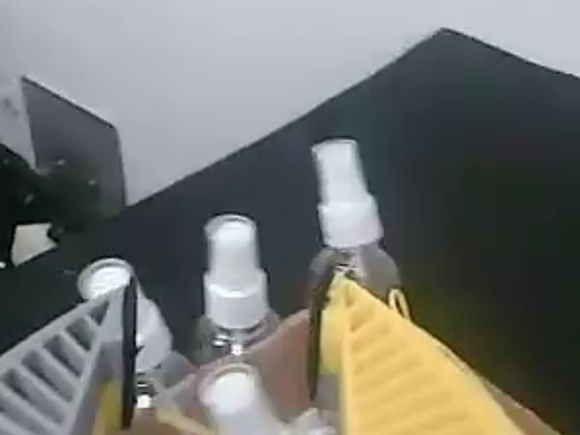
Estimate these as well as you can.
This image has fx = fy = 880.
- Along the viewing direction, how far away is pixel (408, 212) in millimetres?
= 604
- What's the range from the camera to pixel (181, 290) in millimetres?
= 532
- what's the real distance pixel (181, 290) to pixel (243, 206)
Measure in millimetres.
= 89
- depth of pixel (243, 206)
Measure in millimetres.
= 598
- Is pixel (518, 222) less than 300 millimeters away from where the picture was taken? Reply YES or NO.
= NO.
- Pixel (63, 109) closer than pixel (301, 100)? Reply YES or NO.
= NO.
